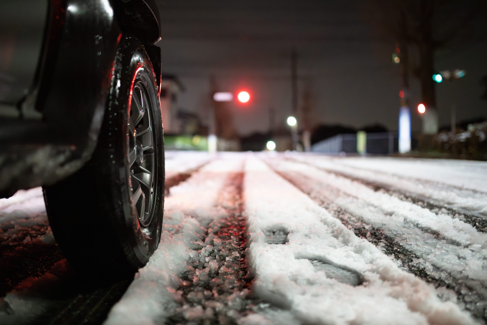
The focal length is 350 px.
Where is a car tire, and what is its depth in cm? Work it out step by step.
Position in the image: (117, 178)
Endpoints: (96, 273), (141, 43)
Size in the image = √((141 − 96)² + (273 − 43)²) = 234 px
Physical size ≈ 64.7 cm
Distance = focal length × physical size ÷ size in the image = 350 × 64.7 ÷ 234 = 96.8 cm
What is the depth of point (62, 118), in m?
0.951
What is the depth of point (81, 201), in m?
0.967
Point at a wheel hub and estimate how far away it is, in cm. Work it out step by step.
Position in the image: (142, 153)
Endpoints: (140, 80), (145, 226)
Size in the image = √((145 − 140)² + (226 − 80)²) = 146 px
Physical size ≈ 43.5 cm
Distance = focal length × physical size ÷ size in the image = 350 × 43.5 ÷ 146 = 104.3 cm
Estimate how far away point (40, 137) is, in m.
0.938
